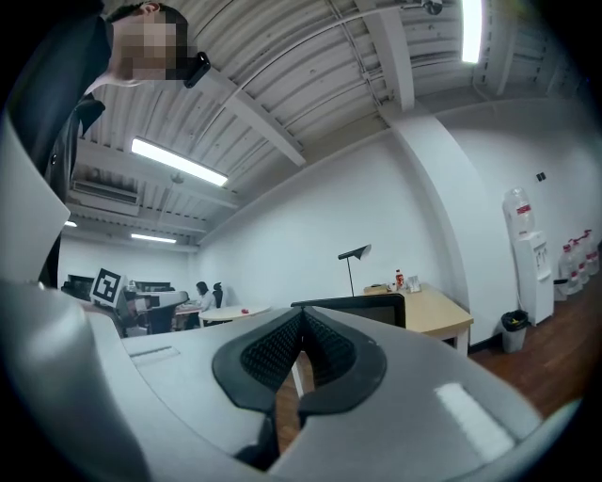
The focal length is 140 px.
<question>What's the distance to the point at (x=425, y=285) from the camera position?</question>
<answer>Looks like 1.06 m.</answer>
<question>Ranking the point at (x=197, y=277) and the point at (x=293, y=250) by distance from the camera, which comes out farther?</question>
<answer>I think the point at (x=197, y=277).</answer>
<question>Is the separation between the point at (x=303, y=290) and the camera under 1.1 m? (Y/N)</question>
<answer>N</answer>
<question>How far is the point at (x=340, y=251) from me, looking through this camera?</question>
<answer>I'd say 1.72 m.</answer>
